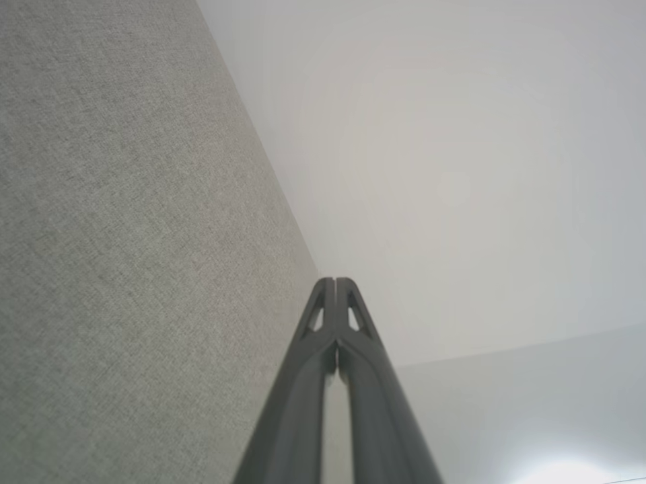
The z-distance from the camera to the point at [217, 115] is 13 in.
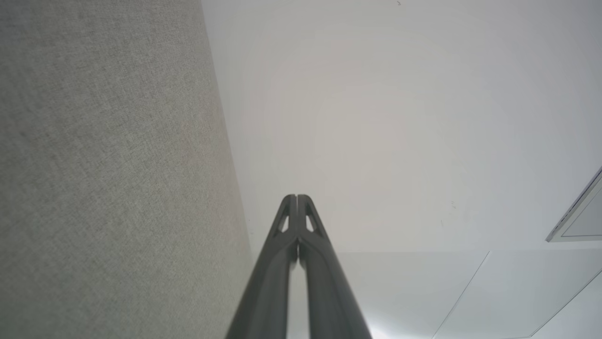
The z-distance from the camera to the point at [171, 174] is 9 in.
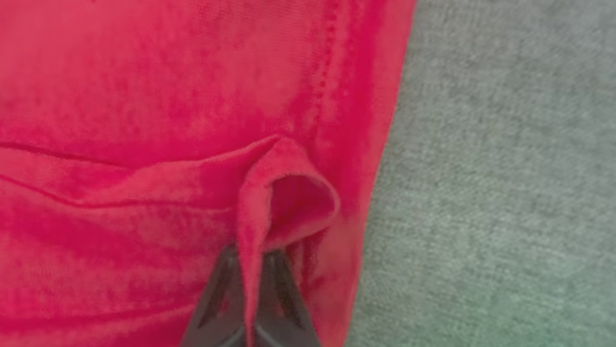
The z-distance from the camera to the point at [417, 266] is 4 in.
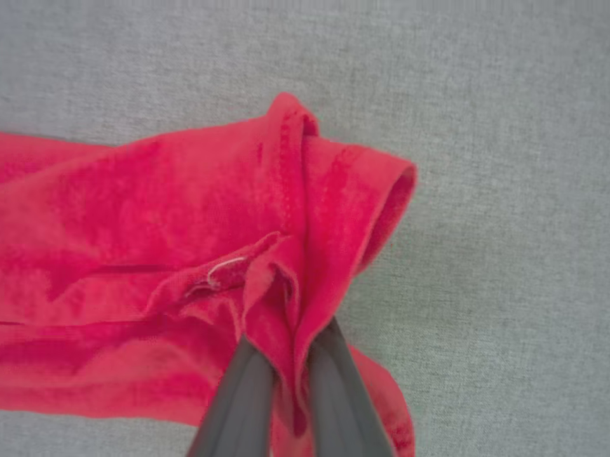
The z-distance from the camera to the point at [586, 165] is 6 in.
